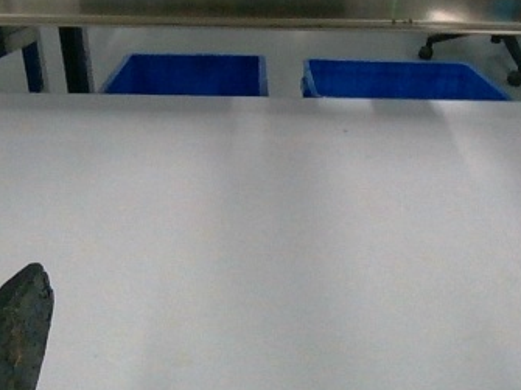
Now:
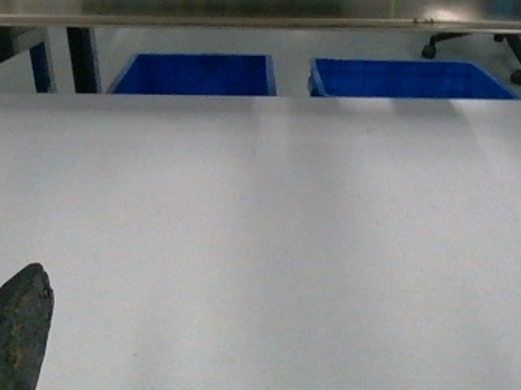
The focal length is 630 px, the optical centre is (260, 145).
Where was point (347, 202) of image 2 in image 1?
[321, 203]
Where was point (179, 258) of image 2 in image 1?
[148, 258]
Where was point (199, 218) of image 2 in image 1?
[171, 218]
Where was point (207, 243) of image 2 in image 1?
[178, 243]
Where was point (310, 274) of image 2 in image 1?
[279, 274]
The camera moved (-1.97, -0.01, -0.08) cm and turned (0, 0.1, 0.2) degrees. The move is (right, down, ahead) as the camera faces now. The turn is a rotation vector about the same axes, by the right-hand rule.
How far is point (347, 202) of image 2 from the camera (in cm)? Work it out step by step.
Same point in image 1: (321, 203)
Lens distortion: small
Corrected for the turn = (321, 203) rotated by (0, -0.1, -0.2) degrees = (320, 203)
Shift in x = 320 - 347 = -27 px
Pixels from centre = 320 - 260 = 60 px
Depth = (focal length · move right - pixels from centre · move ahead) / shift = (630 · (-1.97) - 60 · (-0.08)) / (-27) = (-1241.1 - (-4.8)) / (-27) = -1236.3 / (-27) = 45.8 cm
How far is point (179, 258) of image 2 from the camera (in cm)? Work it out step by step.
Same point in image 1: (148, 258)
Lens distortion: small
Corrected for the turn = (148, 258) rotated by (0, -0.1, -0.2) degrees = (147, 258)
Shift in x = 147 - 179 = -32 px
Pixels from centre = 147 - 260 = -113 px
Depth = (focal length · move right - pixels from centre · move ahead) / shift = (630 · (-1.97) - (-113) · (-0.08)) / (-32) = (-1241.1 - 9.04) / (-32) = -1250.14 / (-32) = 39.1 cm
